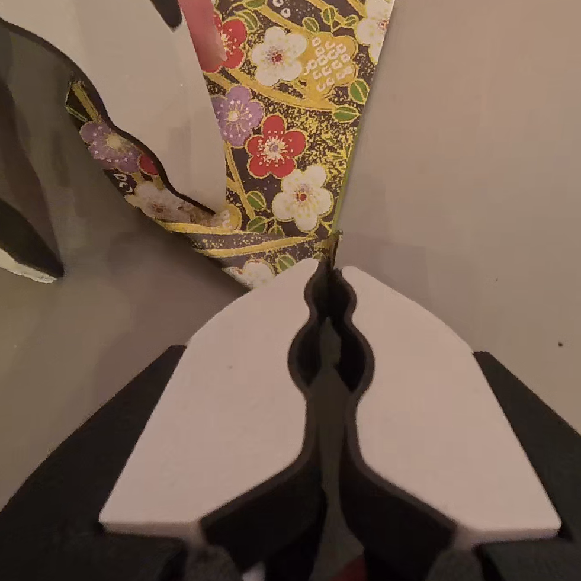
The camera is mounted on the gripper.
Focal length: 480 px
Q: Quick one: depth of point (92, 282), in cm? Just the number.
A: 16.2
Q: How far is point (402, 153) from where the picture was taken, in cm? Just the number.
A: 14.8
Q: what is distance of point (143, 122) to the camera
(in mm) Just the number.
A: 117
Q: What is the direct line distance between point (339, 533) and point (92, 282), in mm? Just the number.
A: 111
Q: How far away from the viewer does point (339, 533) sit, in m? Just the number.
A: 0.140
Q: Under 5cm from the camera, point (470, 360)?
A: no
